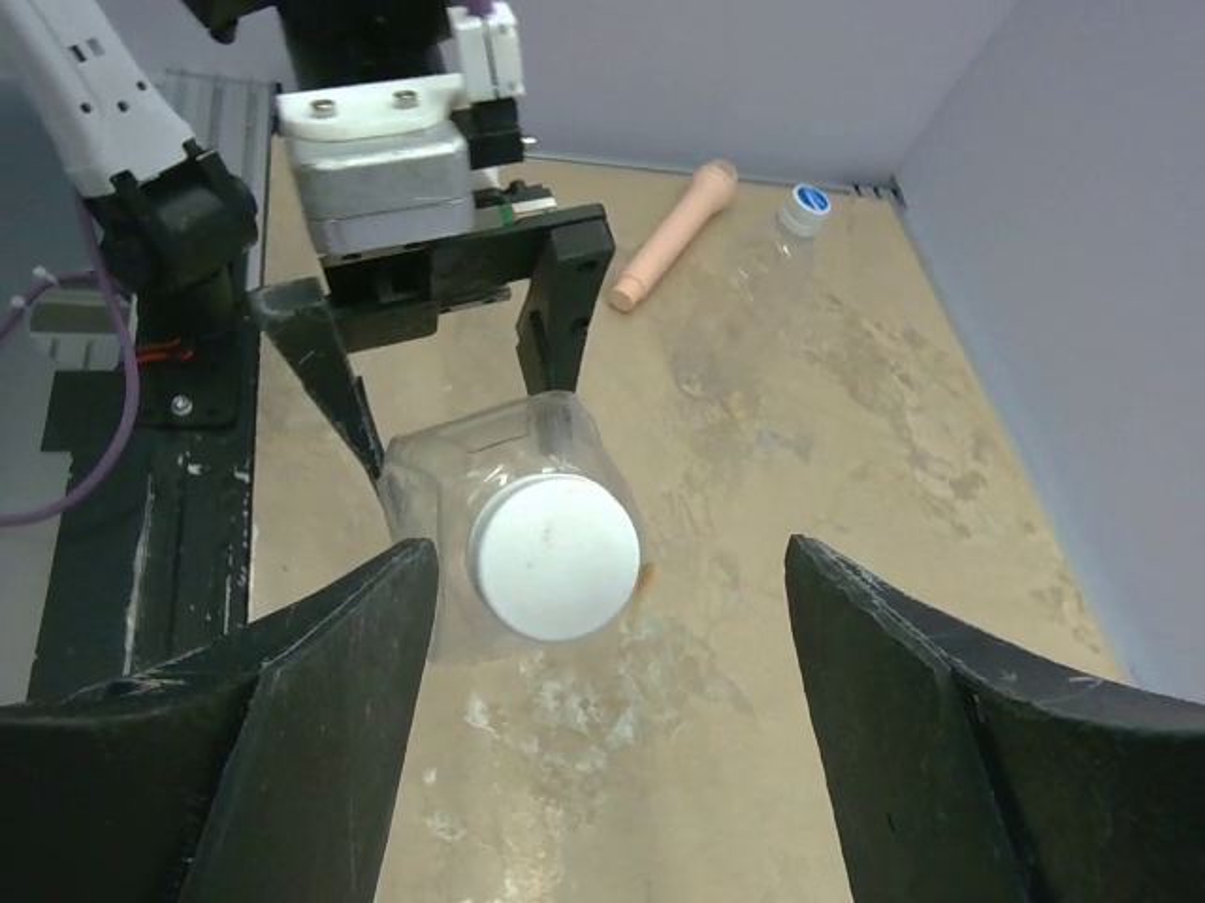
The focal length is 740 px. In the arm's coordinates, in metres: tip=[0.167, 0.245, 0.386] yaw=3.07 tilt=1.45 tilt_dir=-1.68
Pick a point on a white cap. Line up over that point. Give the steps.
White cap: pixel (550, 554)
Where the gripper would land: (578, 603)
Error right in the image ≈ -0.009 m
Error up in the image ≈ 0.009 m
Image right, in the arm's axes = (cos(yaw), sin(yaw)) = (cos(3.07), sin(3.07)) = (-0.997, 0.072)
Image up, in the arm's axes = (-sin(yaw), cos(yaw)) = (-0.072, -0.997)
Move = error right * image right + error up * image up = -0.009 * (-0.997, 0.072) + 0.009 * (-0.072, -0.997) = (0.008, -0.010) m
New position = tip + move = (0.167, 0.245) + (0.008, -0.010) = (0.175, 0.235) m
Length of the move = sqrt(0.008^2 + (-0.010)^2) = 0.013 m
Lined up before moving (within 0.02 m)? 0.013 < 0.02, so yes
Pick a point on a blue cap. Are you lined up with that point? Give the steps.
Blue cap: pixel (808, 204)
Where the gripper would land: (578, 603)
Error right in the image ≈ 0.183 m
Error up in the image ≈ 0.360 m
Image right, in the arm's axes = (cos(yaw), sin(yaw)) = (cos(3.07), sin(3.07)) = (-0.997, 0.072)
Image up, in the arm's axes = (-sin(yaw), cos(yaw)) = (-0.072, -0.997)
Move = error right * image right + error up * image up = 0.183 * (-0.997, 0.072) + 0.360 * (-0.072, -0.997) = (-0.208, -0.346) m
New position = tip + move = (0.167, 0.245) + (-0.208, -0.346) = (-0.041, -0.101) m
Length of the move = sqrt((-0.208)^2 + (-0.346)^2) = 0.404 m
Lined up (within 0.02 m)? 0.404 >= 0.02, so no
